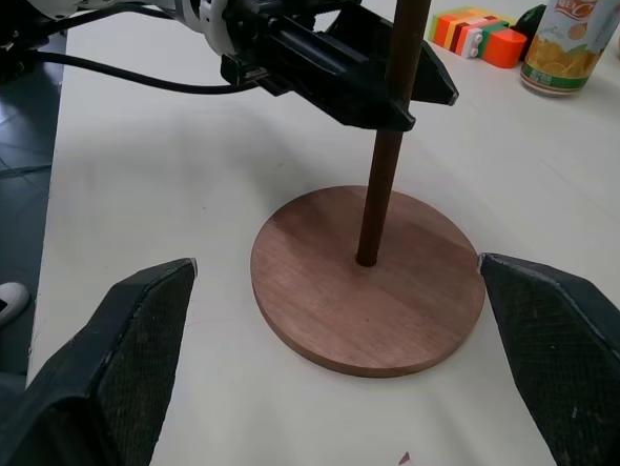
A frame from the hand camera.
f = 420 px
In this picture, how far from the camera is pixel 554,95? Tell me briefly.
The z-distance from the camera to pixel 554,95 is 436 mm.

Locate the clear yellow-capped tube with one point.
The camera can't see the clear yellow-capped tube from here.

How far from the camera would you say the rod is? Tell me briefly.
The distance between the lens and the rod is 183 mm.

